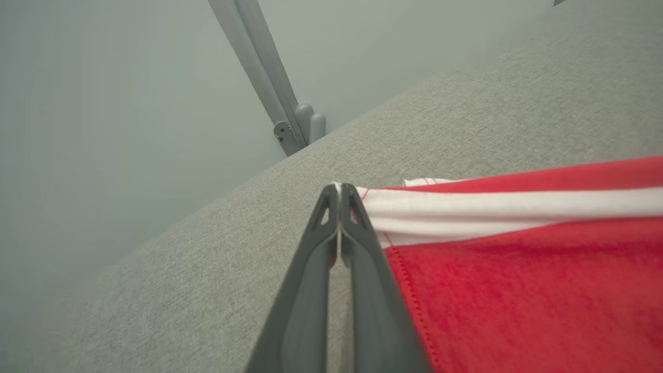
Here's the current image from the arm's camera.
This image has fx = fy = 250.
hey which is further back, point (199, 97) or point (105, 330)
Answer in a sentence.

Point (199, 97) lies farther out.

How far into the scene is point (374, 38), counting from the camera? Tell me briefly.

Roughly 51.6 centimeters.

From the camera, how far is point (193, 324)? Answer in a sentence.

The depth is 14.6 centimeters.

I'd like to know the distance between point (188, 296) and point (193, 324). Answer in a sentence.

The distance is about 2.1 centimeters.

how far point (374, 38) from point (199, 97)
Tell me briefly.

About 35.9 centimeters.

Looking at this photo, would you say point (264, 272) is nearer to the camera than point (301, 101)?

yes

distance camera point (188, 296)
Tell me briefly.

Somewhere near 16.1 centimeters.

